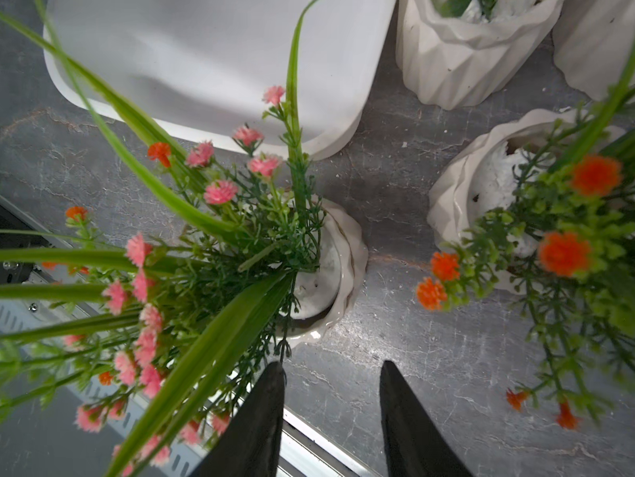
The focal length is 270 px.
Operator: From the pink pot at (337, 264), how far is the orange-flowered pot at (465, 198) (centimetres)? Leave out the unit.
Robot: 7.5
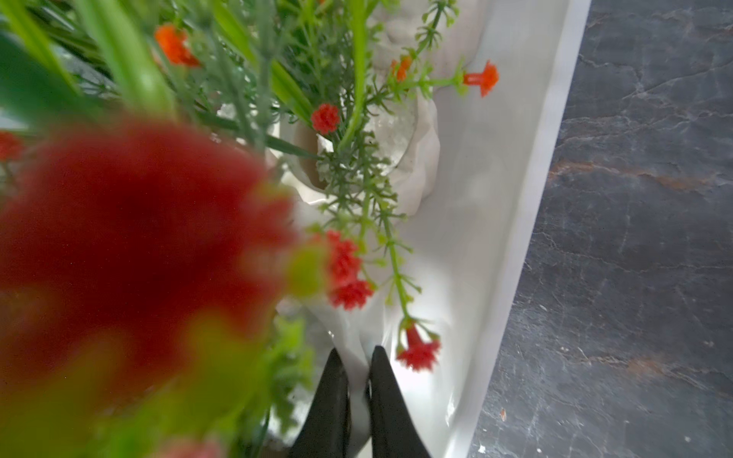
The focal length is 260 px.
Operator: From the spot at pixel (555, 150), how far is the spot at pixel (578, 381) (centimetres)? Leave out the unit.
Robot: 13.4
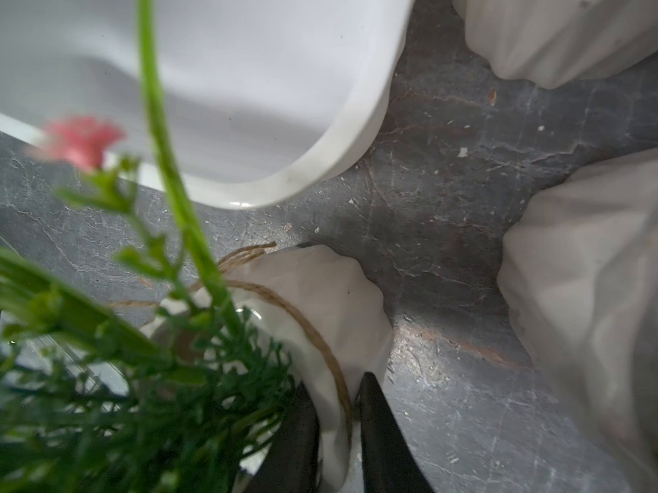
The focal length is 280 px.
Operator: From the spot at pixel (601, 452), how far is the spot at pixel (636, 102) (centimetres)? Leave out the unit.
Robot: 14.2
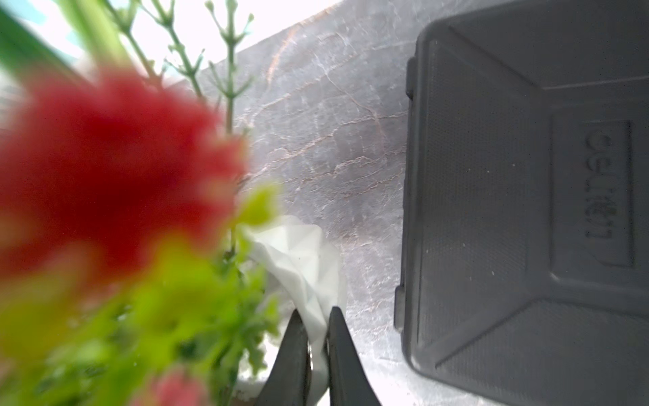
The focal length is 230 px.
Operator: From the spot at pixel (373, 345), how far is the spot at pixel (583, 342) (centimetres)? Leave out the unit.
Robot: 14.2
